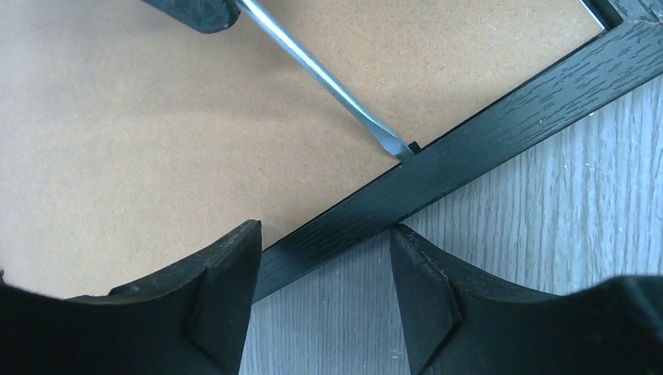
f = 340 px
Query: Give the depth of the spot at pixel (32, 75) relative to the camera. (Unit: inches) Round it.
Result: The camera is separated from the spot at pixel (32, 75) by 9 in.
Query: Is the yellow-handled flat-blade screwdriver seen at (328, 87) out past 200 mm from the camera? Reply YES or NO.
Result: NO
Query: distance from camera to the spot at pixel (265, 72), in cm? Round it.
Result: The estimated depth of the spot at pixel (265, 72) from the camera is 15 cm.
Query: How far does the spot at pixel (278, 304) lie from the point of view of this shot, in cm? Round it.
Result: The spot at pixel (278, 304) appears at a camera distance of 18 cm.
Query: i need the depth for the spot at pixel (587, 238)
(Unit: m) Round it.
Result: Measured from the camera, the spot at pixel (587, 238) is 0.12 m away.
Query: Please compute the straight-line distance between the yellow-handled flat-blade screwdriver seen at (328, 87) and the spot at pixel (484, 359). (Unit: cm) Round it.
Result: The straight-line distance between the yellow-handled flat-blade screwdriver seen at (328, 87) and the spot at pixel (484, 359) is 11 cm.
